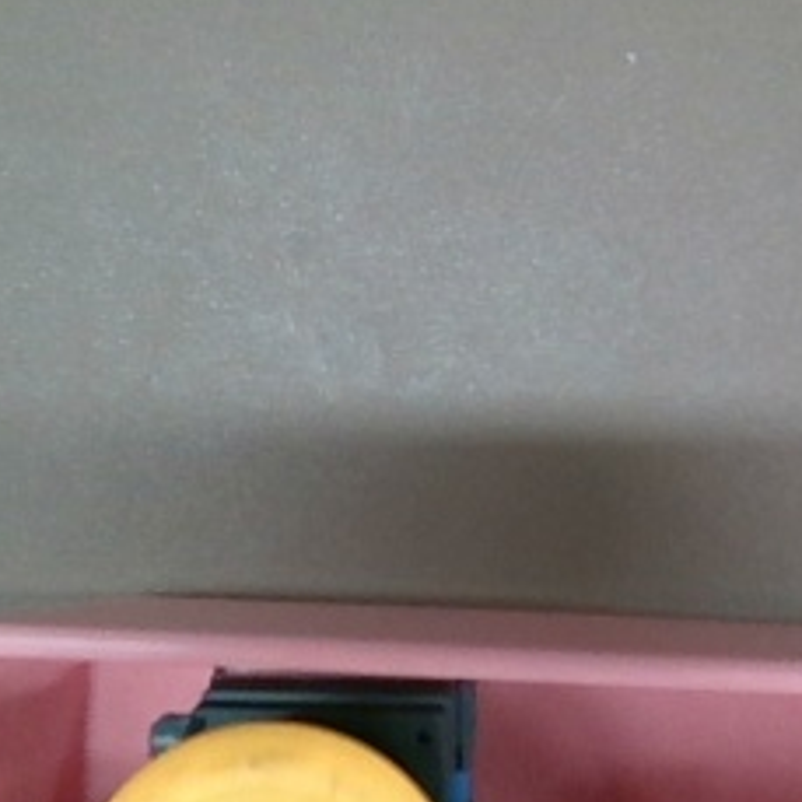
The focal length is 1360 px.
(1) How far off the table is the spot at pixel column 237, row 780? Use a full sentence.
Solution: The spot at pixel column 237, row 780 is 8.2 cm above the table.
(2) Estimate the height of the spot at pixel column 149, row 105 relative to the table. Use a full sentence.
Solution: Relative to the table, the height of the spot at pixel column 149, row 105 is 0.0 cm.
